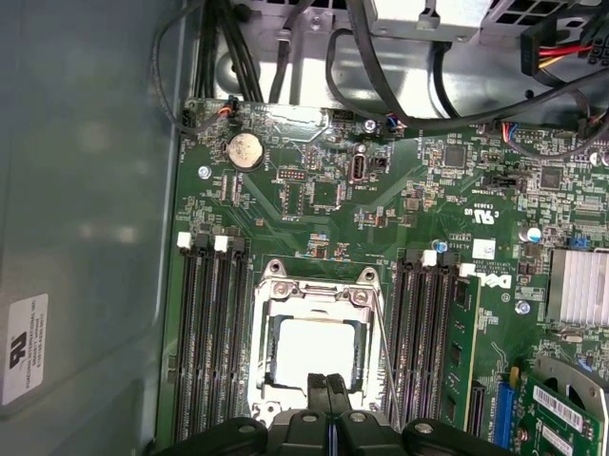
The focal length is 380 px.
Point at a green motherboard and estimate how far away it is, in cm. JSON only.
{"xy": [333, 195], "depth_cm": 22.2}
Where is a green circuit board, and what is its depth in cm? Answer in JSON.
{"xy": [455, 189], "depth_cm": 22.1}
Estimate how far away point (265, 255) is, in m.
0.222
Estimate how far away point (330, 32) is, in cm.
23.5
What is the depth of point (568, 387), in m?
0.175
